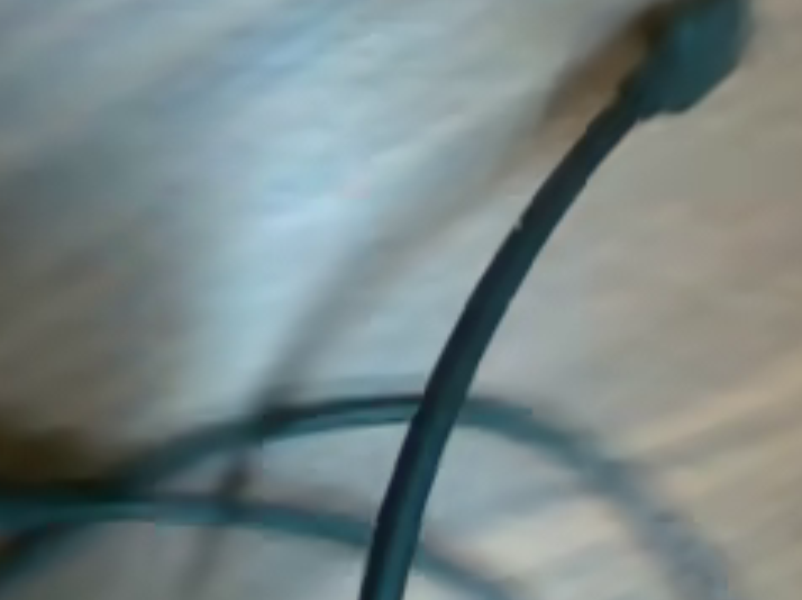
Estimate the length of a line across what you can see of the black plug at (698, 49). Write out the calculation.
Real size ~ 1.5 cm
Edge pixels: (658, 9), (725, 76)
Apparent size = sqrt((725 - 658)**2 + (76 - 9)**2) = 95 px
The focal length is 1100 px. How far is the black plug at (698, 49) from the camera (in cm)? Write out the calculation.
Distance from the camera = focal length * real size / apparent size = 1100 * 1.5 / 95 = 17.4 cm
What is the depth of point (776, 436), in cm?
18.6
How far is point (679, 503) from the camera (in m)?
0.182
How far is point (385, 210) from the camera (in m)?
0.166
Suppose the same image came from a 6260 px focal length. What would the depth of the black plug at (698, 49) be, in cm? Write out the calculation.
Distance from the camera = focal length * real size / apparent size = 6260 * 1.5 / 95 = 98.8 cm
